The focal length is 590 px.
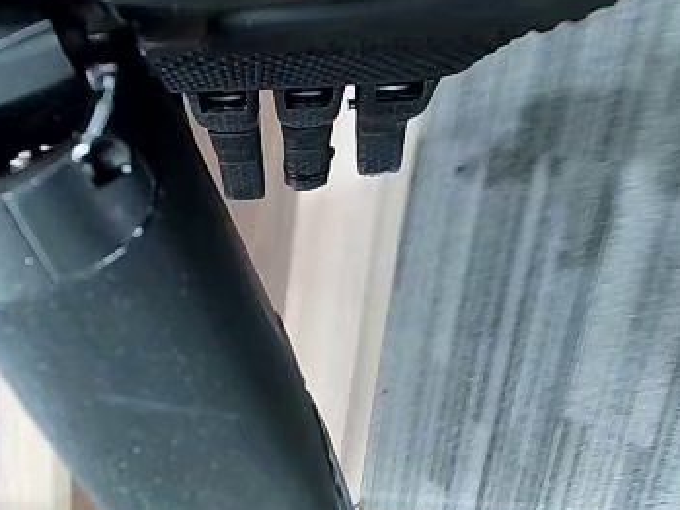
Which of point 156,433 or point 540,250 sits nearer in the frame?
point 156,433

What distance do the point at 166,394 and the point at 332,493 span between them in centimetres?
3.3

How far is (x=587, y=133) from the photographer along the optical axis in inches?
23.87

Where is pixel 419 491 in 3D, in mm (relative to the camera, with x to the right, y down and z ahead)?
(94, 288, 754)

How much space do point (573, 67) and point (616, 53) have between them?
35mm

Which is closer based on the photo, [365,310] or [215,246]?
[215,246]

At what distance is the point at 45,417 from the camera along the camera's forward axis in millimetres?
63

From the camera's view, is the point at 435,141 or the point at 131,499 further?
the point at 435,141

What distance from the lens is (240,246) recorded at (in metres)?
0.077

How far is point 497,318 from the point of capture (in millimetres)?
681

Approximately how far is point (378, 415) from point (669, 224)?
381 millimetres

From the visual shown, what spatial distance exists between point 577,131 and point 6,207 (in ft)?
2.051

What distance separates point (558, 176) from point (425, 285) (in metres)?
0.184

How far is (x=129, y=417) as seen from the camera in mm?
64

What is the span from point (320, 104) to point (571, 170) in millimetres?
556

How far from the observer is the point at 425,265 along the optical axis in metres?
0.711

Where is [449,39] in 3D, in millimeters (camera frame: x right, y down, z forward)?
(12, -24, 67)

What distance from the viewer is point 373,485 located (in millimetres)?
790

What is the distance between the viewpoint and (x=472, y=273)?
0.686m

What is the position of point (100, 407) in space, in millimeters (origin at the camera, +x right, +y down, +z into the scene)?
(-26, 17, 62)

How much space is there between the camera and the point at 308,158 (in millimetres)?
158
